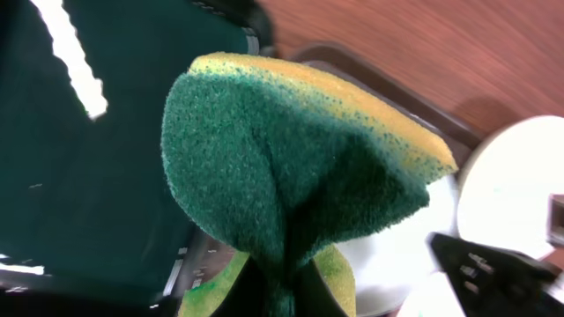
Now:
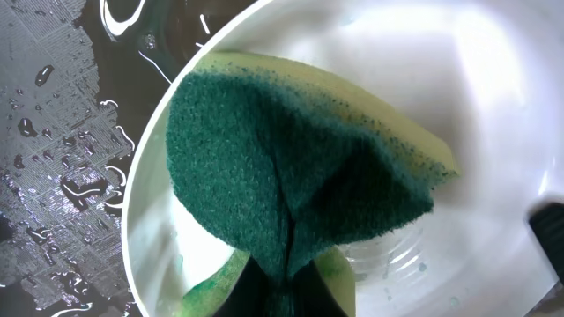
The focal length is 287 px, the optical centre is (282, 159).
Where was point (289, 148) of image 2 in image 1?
moved
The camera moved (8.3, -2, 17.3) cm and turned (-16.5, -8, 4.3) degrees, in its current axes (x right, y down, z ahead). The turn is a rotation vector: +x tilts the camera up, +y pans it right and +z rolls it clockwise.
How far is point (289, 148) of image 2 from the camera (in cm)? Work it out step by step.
Same point in image 1: it moved, so can't triangulate
Depth by eye ≈ 7.9 cm
